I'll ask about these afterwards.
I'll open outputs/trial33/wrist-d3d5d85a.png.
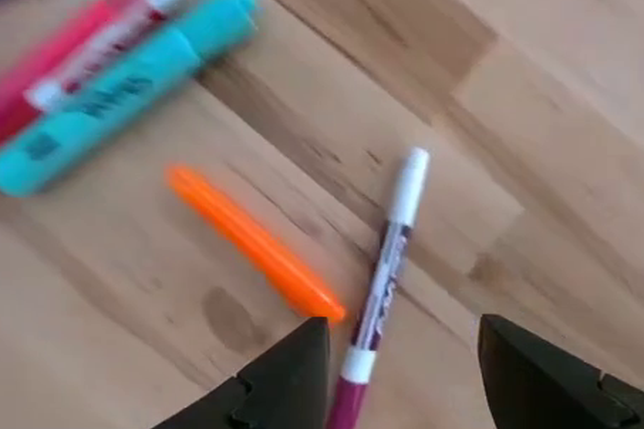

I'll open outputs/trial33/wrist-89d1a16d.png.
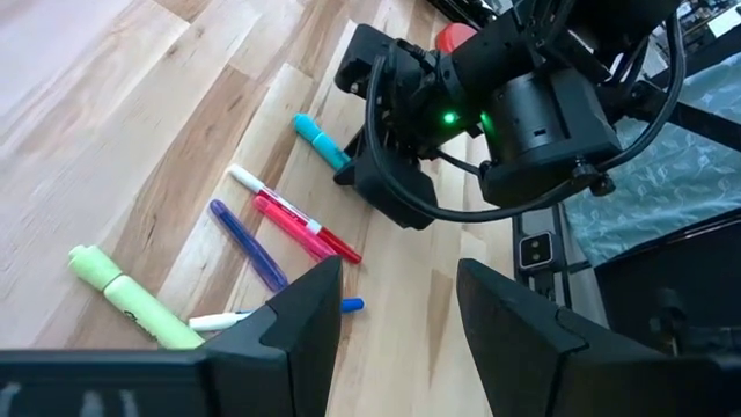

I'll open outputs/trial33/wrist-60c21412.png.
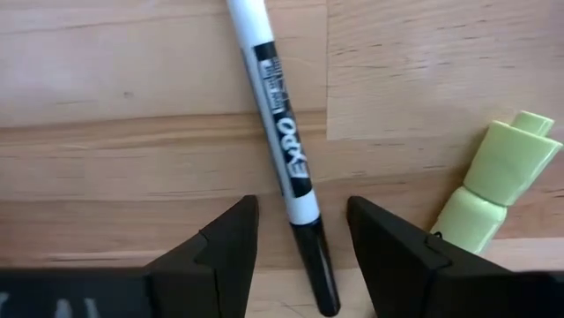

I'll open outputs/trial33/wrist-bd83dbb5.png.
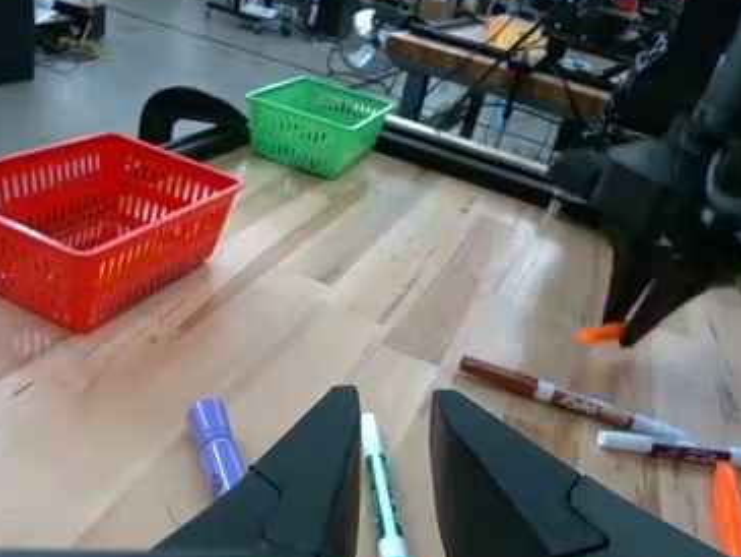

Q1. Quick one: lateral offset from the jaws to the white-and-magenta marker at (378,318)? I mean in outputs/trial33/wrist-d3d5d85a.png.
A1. left 0.5 centimeters

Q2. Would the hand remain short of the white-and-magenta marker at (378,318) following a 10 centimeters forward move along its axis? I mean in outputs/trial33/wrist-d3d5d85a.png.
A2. no

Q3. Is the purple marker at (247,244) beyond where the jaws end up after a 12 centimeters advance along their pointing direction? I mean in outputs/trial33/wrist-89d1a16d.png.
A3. yes

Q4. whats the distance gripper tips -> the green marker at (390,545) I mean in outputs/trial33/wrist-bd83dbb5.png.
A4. 17.0 centimeters

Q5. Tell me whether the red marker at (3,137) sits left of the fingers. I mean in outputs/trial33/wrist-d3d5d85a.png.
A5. yes

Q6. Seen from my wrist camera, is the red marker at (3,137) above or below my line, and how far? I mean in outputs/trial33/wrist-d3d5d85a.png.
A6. up 3.5 centimeters

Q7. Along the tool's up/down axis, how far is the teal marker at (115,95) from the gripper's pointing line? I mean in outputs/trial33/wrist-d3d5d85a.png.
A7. up 5.1 centimeters

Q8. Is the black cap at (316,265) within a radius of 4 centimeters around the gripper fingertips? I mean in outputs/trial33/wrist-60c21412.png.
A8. yes

